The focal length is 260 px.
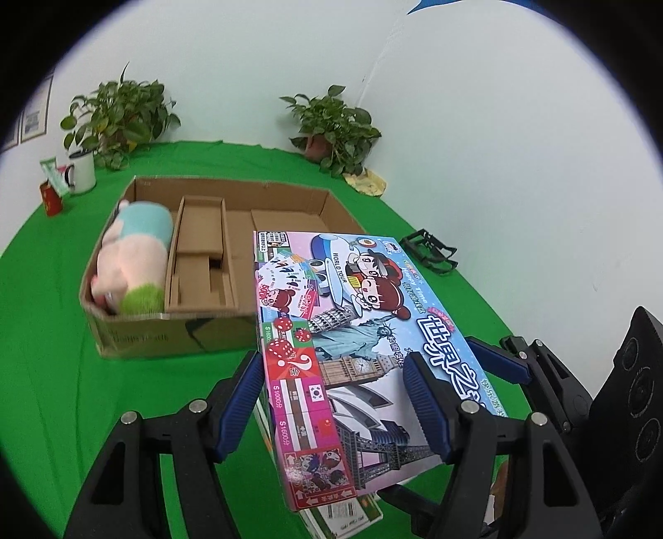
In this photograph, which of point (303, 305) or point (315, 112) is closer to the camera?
point (303, 305)

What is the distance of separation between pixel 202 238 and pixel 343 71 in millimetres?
1200

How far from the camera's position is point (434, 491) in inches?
8.37

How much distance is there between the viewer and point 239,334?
0.861 feet

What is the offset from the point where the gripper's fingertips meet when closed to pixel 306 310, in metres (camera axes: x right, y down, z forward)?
(-0.015, -0.022, 0.001)

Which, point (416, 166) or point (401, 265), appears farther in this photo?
point (416, 166)

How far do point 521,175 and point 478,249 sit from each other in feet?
0.813

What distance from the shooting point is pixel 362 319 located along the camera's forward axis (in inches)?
5.36

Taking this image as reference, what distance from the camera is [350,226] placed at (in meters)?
0.500

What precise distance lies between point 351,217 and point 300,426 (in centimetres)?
45.3

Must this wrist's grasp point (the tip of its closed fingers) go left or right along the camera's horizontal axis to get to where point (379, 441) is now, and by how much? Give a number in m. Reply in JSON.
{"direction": "right", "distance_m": 0.019}

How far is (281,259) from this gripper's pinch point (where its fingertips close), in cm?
6.5

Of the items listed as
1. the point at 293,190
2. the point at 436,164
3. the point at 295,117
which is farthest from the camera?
the point at 295,117

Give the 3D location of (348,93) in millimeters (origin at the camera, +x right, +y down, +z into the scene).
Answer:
(70, -1000, 1040)

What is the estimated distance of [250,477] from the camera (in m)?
0.182

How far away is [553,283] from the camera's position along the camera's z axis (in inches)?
16.98

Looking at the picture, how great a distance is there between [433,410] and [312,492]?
0.178 ft

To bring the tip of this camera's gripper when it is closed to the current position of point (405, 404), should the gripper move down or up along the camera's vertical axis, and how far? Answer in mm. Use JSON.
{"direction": "down", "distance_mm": 20}

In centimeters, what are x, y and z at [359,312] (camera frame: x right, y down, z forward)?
(1.3, 1.4, 13.9)

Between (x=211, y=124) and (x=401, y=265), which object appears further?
(x=211, y=124)

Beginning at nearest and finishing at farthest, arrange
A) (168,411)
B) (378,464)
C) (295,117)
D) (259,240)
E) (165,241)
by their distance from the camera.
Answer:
(378,464), (259,240), (168,411), (165,241), (295,117)

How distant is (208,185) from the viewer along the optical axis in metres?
0.444

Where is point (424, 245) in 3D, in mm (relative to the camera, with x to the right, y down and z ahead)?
(262, -122, 714)

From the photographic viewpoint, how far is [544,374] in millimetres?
125

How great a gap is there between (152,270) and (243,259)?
188mm

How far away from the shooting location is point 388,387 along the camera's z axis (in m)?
0.112

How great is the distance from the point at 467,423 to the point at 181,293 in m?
0.297
